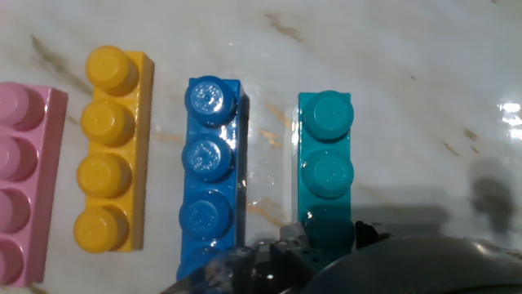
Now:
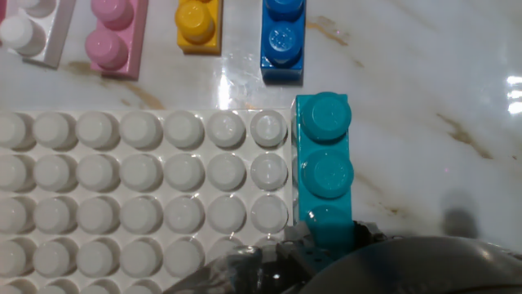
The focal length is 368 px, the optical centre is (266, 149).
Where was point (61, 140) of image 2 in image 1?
out of view
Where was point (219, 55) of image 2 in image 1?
[140, 246]
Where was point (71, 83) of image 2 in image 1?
out of view
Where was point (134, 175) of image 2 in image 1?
out of view
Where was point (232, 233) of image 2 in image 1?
out of view
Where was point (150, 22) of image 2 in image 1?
[57, 206]
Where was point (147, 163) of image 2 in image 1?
out of view
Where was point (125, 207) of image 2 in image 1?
out of view
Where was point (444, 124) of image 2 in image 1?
out of view
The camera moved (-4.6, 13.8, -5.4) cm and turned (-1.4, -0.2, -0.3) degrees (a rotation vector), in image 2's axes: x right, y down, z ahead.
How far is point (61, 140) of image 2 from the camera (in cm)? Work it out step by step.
Same point in image 1: out of view, so can't triangulate
Depth ≈ 27.3 cm
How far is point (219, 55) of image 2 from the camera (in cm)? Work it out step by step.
Same point in image 1: (140, 246)
Lens distortion: small
With the camera's turn undone = (140, 246) rotated by (1.4, 0.2, 0.3) degrees = (142, 236)
Shift in y = 236 - 55 = 181 px
Pixels from centre = 236 - 149 = 87 px
Depth = (focal length * move down - pixels from centre * move ahead) / shift = (368 * 13.8 - 87 * (-5.4)) / 181 = (5078.4 - (-469.8)) / 181 = 5548.2 / 181 = 30.7 cm
